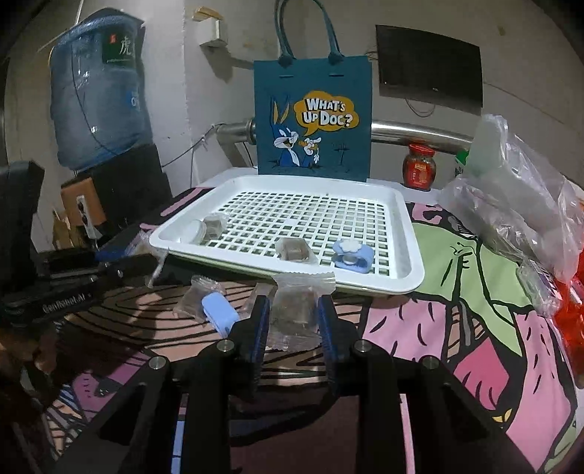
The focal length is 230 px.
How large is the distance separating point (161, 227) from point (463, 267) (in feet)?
1.304

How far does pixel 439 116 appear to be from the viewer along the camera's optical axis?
115.9cm

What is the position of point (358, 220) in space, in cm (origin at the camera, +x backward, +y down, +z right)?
(-31.6, -2.4, 9.4)

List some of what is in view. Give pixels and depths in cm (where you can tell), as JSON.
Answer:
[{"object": "water bottle", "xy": [99, 91]}, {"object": "red jar", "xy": [419, 171], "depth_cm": 44.1}]

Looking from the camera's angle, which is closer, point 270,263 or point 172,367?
point 172,367

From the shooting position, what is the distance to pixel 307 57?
4.081ft

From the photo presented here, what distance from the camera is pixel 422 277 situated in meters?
0.175

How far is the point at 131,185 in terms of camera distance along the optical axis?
1.430 ft

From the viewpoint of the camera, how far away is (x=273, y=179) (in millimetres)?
420

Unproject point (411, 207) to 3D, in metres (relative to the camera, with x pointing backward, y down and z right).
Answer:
(-0.362, -0.053, 0.210)

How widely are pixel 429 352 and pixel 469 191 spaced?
0.295m

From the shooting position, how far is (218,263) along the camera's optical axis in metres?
0.211

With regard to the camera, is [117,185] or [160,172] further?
[160,172]

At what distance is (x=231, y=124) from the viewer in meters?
0.593

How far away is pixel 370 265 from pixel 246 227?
17.3cm

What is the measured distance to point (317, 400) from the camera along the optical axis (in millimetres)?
126

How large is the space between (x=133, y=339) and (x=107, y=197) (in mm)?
372

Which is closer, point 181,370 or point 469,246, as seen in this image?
point 181,370
